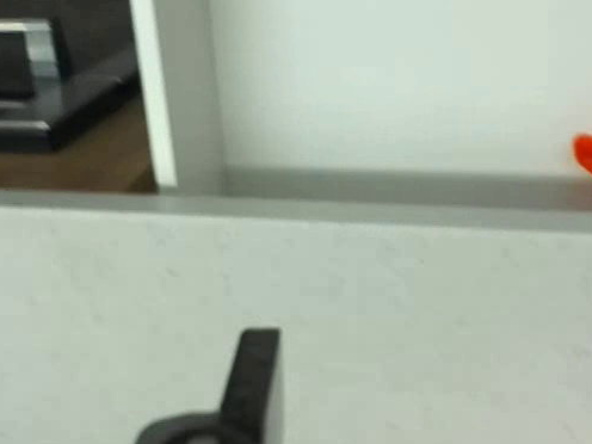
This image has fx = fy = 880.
point (6,270) range from camera (inches):
21.1
point (217,184) observed depth (inches):
25.3
depth to point (217,82) (inches):
24.9
point (88,269) depth value (inches):
20.5
true distance point (217,82) to point (6,270) (inches):
7.9
distance between point (394,234) and point (217,184) (inches):
8.3
direct distance point (273,236)–point (438,322) (inches):
4.0
